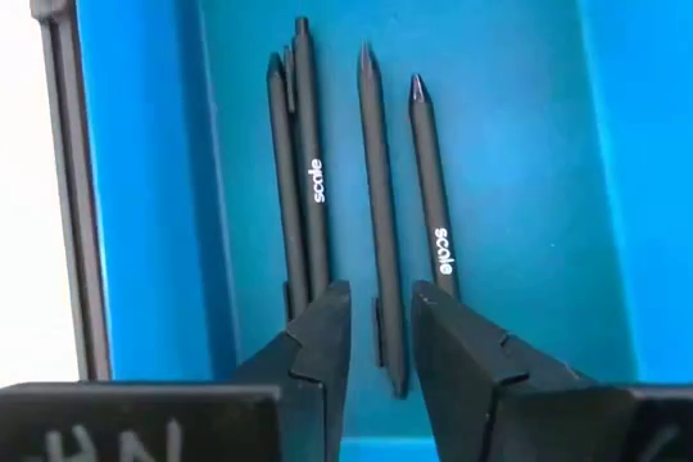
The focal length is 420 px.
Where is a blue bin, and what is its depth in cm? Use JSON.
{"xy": [588, 89], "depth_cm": 16.0}
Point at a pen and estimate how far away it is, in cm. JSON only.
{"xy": [291, 250], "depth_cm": 18.3}
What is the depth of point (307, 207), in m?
0.183
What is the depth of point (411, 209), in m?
0.177
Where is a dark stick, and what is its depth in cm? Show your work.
Location: (388, 303)
Edges: (369, 46), (395, 394)
Size in pixels = sqrt((395 - 369)**2 + (394 - 46)**2) = 349 px
Real size ~ 14.9 cm
Depth = focal length * real size / size in pixels = 420 * 14.9 / 349 = 17.9 cm
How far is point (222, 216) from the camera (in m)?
0.196
